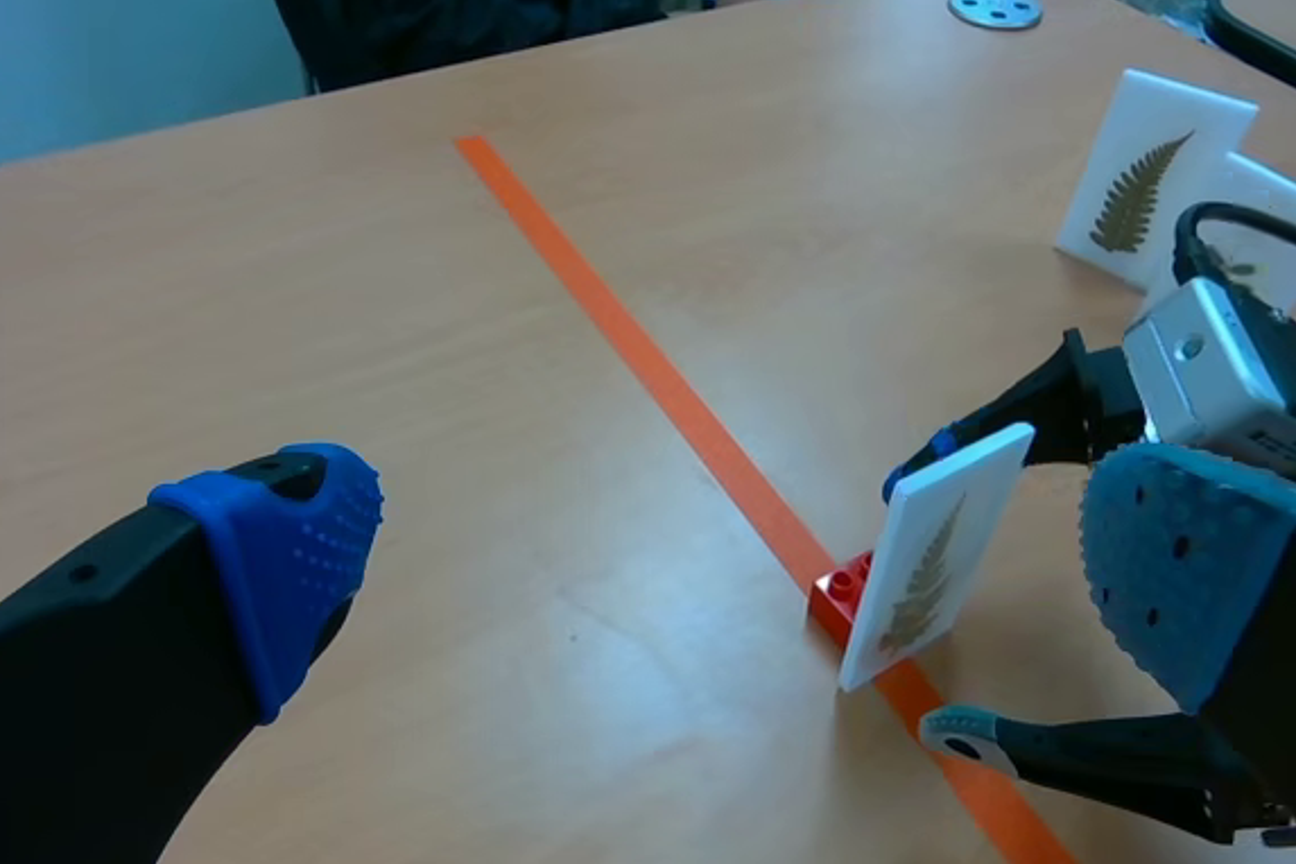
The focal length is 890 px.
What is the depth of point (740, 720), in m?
0.323
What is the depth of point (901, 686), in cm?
33.3
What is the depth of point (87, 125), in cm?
93.5
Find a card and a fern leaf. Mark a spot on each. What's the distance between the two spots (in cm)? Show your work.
Card: at (948, 505), depth ≈ 27.1 cm
Fern leaf: at (1129, 209), depth ≈ 48.1 cm
Gap in the image plane ≈ 22.3 cm
Depth gap = 48.1 - 27.1 = 21.0 cm
Total distance = sqrt(gap in the image plane^2 + depth gap^2) = sqrt(22.3^2 + 21.0^2) = 30.6 cm
